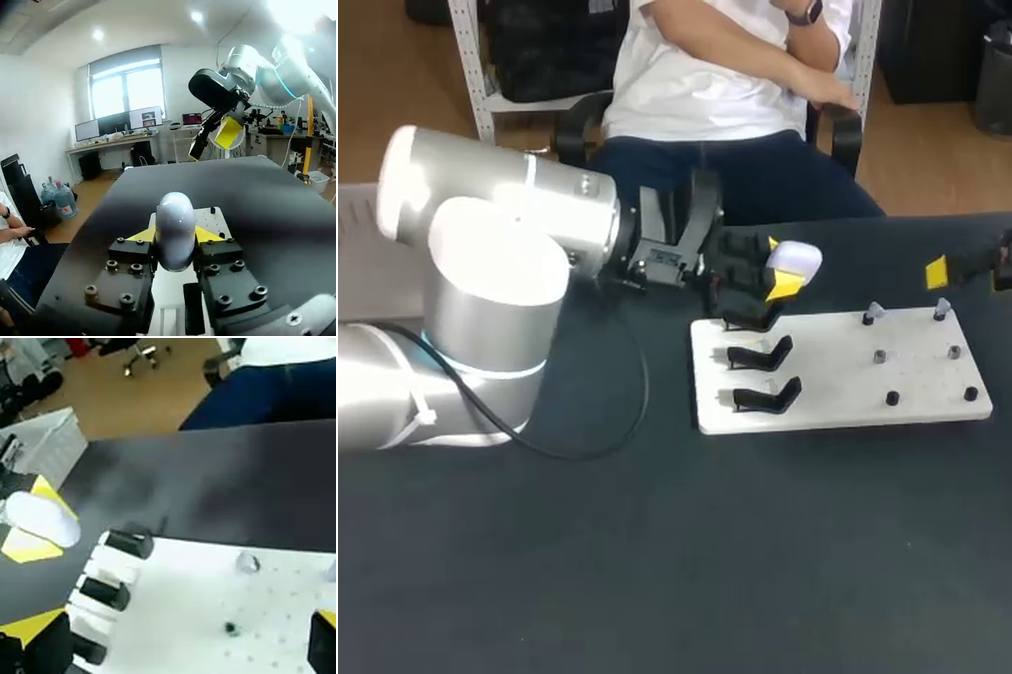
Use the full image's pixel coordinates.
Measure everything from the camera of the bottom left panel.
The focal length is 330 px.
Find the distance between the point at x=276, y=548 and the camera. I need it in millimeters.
288 millimeters from the camera.
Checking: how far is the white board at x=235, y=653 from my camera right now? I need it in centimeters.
I'd estimate 23.9 centimeters.
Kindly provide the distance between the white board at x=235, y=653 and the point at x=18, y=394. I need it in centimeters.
My estimate is 383.3 centimeters.
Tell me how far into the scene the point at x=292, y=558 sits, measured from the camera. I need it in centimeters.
That's 26.8 centimeters.
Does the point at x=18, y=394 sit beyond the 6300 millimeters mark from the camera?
No
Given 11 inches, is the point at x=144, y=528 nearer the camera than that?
No
